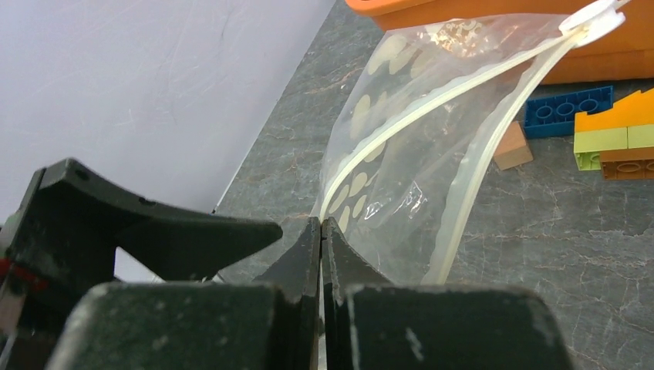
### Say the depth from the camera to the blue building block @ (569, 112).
29.3 cm

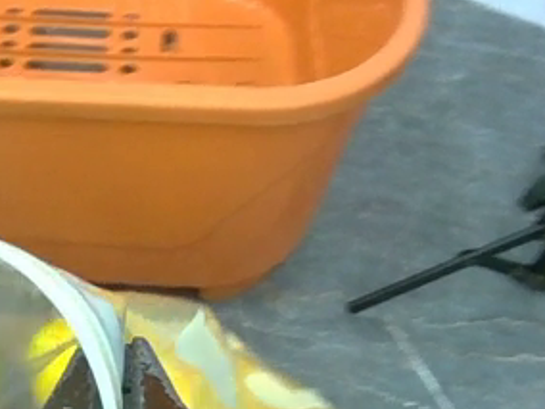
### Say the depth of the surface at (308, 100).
30.0 cm

